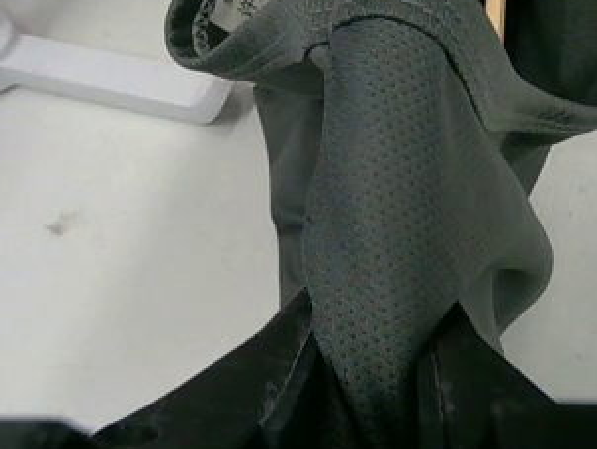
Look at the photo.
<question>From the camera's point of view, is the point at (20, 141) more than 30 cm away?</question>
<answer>Yes</answer>
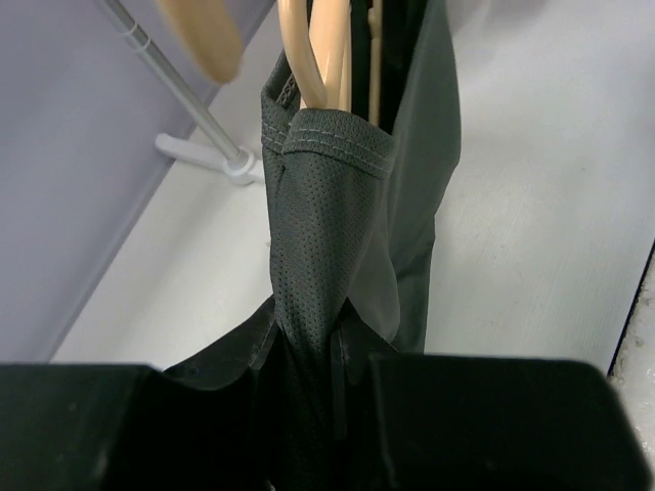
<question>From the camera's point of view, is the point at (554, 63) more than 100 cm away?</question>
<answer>No</answer>
